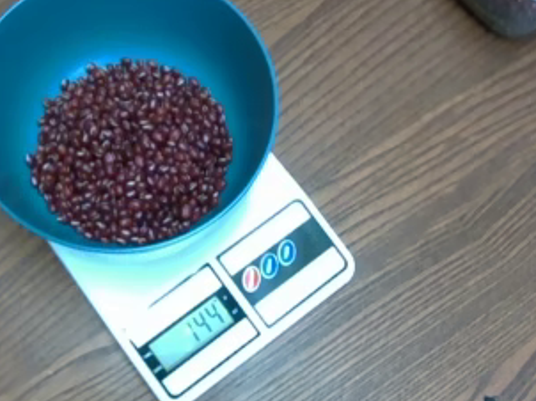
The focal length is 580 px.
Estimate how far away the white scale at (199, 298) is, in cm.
36.9
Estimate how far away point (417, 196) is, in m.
0.40
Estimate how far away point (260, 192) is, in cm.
37.5
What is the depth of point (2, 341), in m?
0.37
